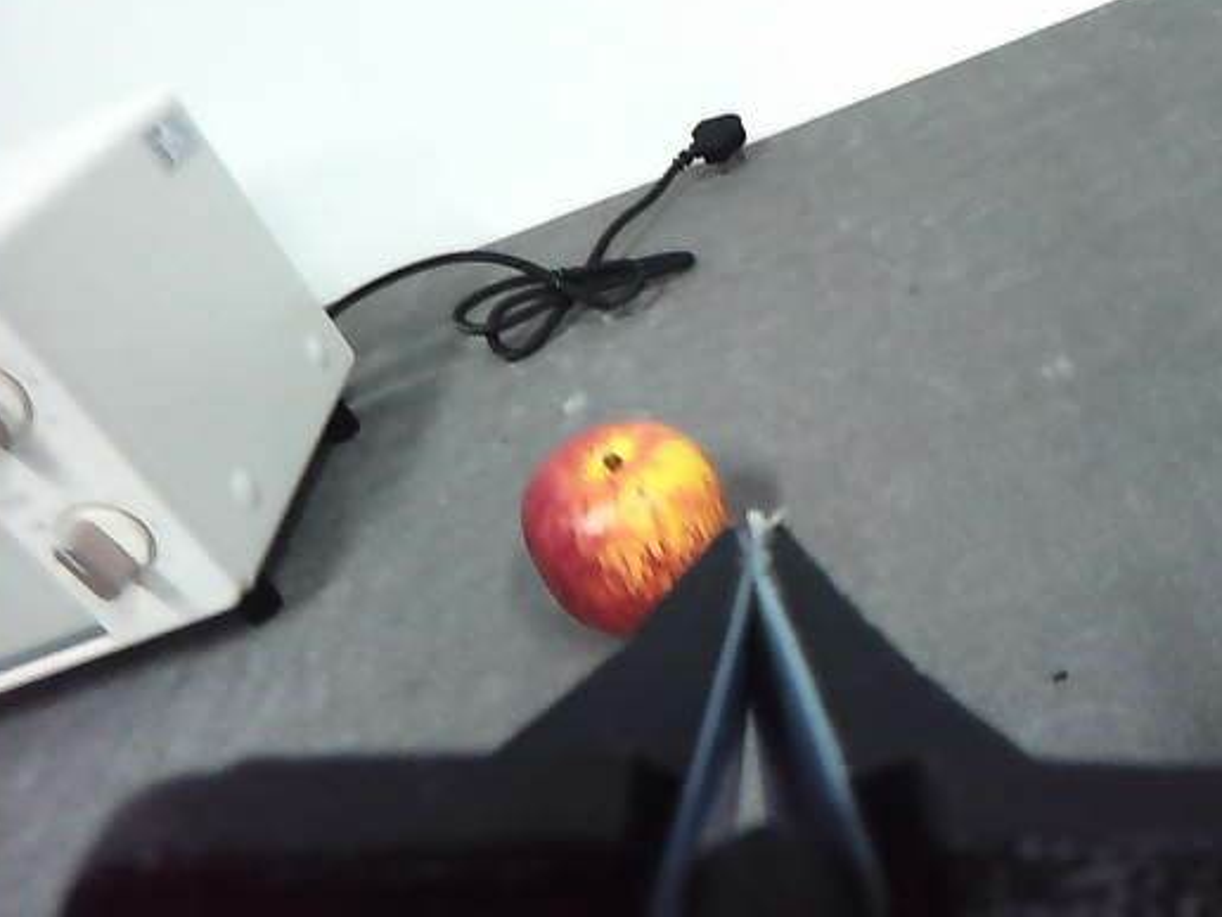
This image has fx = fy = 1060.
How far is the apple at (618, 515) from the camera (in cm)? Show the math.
Actual size ≈ 7.2 cm
Edges: (549, 586), (693, 441)
Size in the image = √((693 − 549)² + (586 − 441)²) = 204 px
Distance from the camera = focal length × actual size / size in the image = 1060 × 7.2 / 204 = 37.4 cm
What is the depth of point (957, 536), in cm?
38.1
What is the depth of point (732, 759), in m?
0.11
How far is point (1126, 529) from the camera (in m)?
0.36
